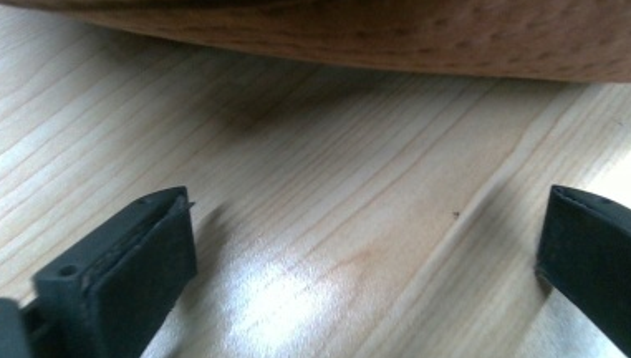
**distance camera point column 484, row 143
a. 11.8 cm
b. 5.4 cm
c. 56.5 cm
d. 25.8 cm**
a

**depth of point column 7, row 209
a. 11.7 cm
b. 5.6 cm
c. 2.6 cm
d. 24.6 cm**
a

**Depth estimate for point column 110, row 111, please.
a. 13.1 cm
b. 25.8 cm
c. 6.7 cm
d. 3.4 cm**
a

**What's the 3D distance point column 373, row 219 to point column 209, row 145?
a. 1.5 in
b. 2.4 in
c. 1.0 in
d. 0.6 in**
b

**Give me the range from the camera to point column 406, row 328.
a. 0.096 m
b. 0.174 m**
a

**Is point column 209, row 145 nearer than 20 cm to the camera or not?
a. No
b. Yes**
b

